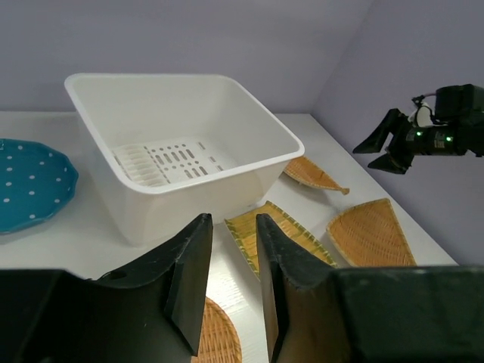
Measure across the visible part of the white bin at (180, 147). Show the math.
True size ~ 29.7 cm
Opposite edges: (166, 74), (218, 221)
Apparent size = sqrt((218 - 166)**2 + (221 - 74)**2) = 156 px
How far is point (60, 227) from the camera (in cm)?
44.9
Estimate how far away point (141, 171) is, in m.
0.562
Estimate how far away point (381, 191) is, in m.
0.860
